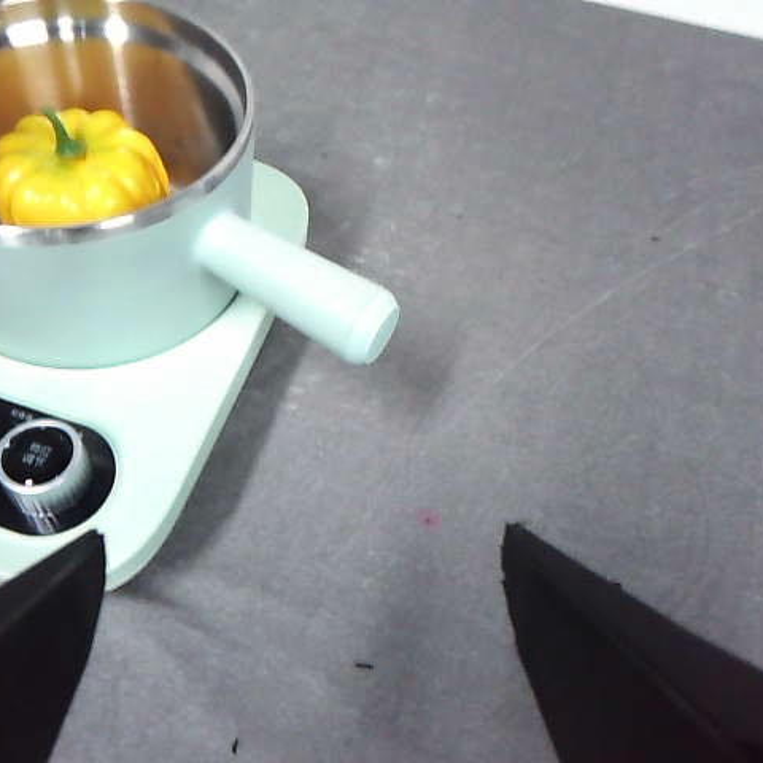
how far forward along the gripper's axis is the pumpkin relative to the finger tips
Answer:
about 23.2 cm
Which way, and how far, should the hand shift sideways to be centered on the pumpkin?
Answer:
left: 10.0 cm
